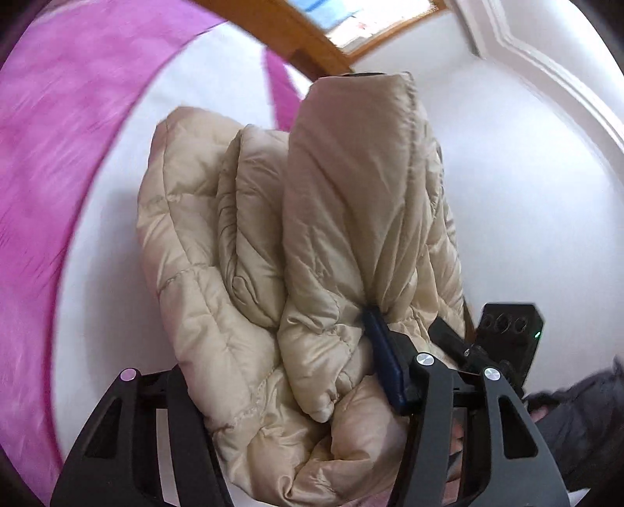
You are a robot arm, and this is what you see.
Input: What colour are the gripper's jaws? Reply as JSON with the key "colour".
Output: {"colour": "black"}
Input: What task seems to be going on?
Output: Folding or handling a jacket
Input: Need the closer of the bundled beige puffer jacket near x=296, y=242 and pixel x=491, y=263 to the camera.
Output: The bundled beige puffer jacket near x=296, y=242.
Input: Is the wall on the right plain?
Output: Yes, the wall on the right is plain.
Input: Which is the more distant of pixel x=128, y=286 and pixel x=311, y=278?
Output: Pixel x=128, y=286.
